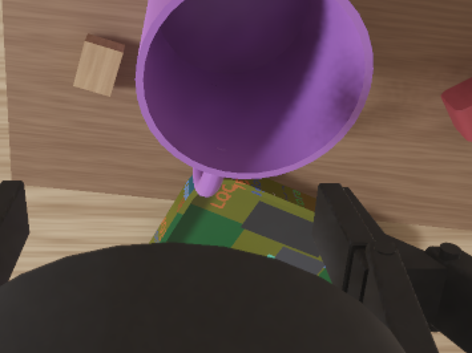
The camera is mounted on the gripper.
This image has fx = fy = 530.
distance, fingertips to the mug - 0.168 metres
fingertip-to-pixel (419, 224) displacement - right 0.174 metres, down 0.123 metres, forward 0.181 metres
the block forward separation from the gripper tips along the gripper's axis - 0.156 metres
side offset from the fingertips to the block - left 0.042 metres
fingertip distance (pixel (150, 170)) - 0.196 metres
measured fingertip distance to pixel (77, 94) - 0.182 metres
